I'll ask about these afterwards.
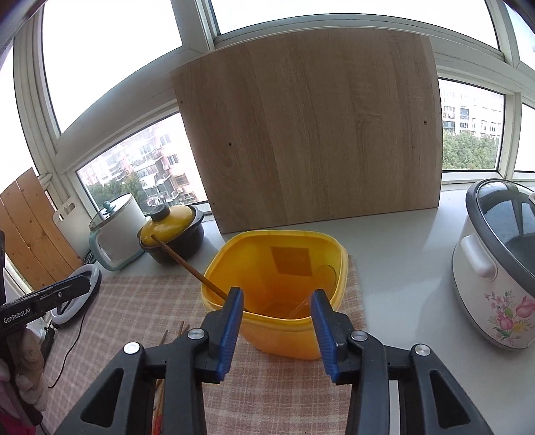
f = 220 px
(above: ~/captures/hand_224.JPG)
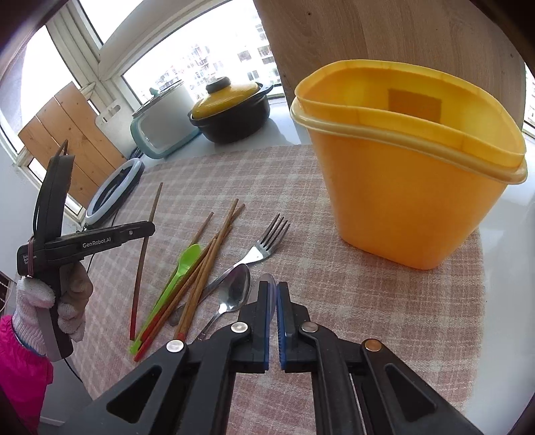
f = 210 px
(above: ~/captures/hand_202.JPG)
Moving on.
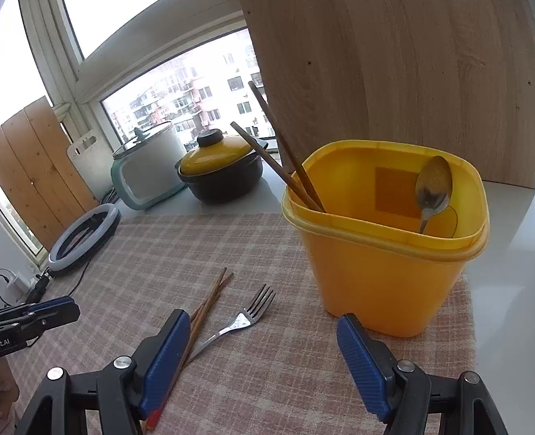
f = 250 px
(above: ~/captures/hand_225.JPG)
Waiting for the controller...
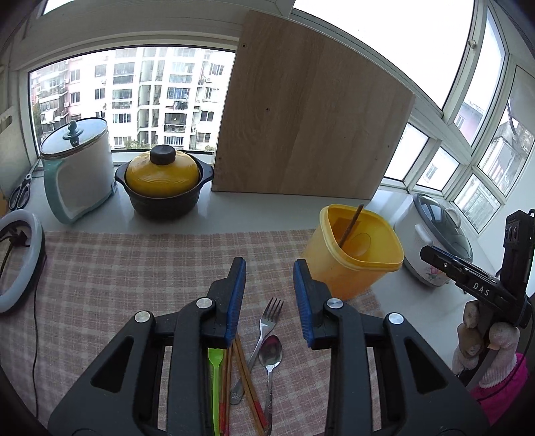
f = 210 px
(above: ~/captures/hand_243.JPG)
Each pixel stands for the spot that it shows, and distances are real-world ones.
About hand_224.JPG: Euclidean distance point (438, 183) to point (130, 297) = 77 cm.
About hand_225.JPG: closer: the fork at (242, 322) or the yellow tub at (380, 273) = The yellow tub.
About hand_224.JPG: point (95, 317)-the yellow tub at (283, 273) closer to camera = The yellow tub at (283, 273).
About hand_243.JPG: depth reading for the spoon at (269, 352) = 24 cm.
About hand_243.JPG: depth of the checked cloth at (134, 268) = 27 cm.
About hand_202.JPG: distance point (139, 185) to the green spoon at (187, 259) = 33 cm.
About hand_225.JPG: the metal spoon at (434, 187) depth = 18 cm.
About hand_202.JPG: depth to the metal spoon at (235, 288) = 20 cm.
